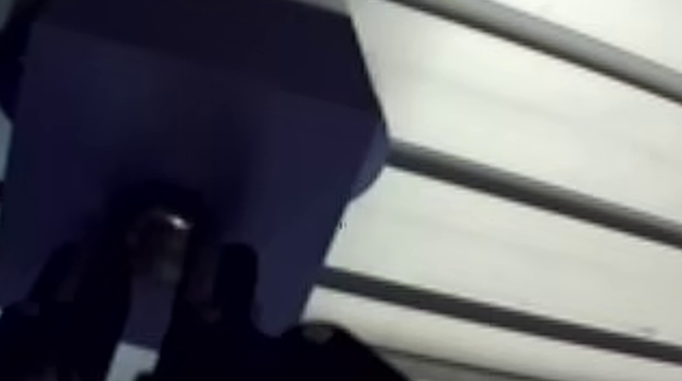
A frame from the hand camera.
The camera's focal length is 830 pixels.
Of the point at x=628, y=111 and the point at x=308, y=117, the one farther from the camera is the point at x=628, y=111.
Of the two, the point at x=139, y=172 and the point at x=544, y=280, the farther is the point at x=544, y=280.
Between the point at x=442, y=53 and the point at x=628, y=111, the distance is 66 mm.
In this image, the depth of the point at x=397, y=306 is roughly 287 mm.
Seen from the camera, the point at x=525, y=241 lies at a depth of 276 mm.
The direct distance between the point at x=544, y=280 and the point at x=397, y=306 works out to 53 mm.
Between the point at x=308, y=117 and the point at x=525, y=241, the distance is 127 mm.
